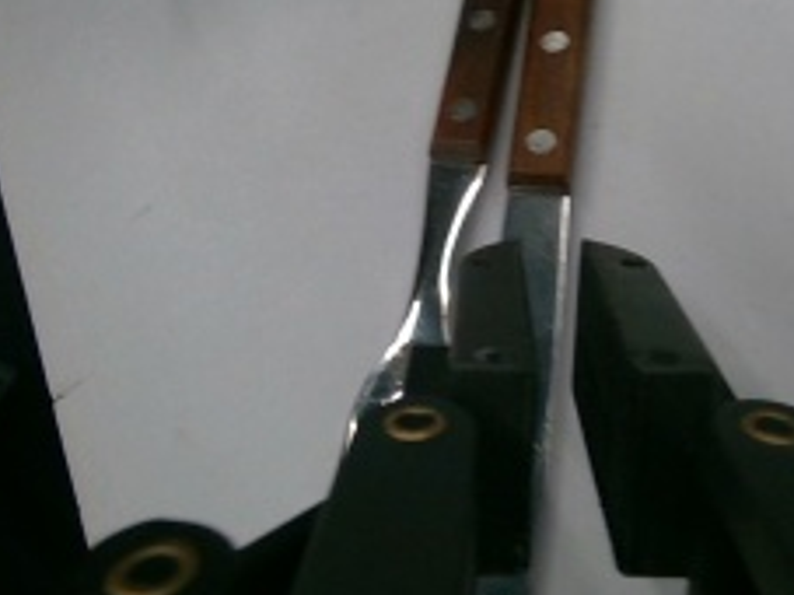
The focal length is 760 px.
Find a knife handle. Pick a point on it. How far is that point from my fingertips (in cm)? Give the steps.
Where the fingertips would meet: at (531, 289), depth: about 11.2 cm
Knife handle: at (473, 89), depth: about 16.7 cm
Forward = object depth - fingertip depth = 16.7 - 11.2 = 5.5 cm
Right of the fingertips: about -0.8 cm
Down from the fingertips: about -4.1 cm
Straight-line distance = sqrt(forward^2 + right^2 + down^2) = sqrt(5.5^2 + (-0.8)^2 + (-4.1)^2) = 6.9 cm
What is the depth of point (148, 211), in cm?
17.9
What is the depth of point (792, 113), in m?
0.162
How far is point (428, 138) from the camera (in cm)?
17.6
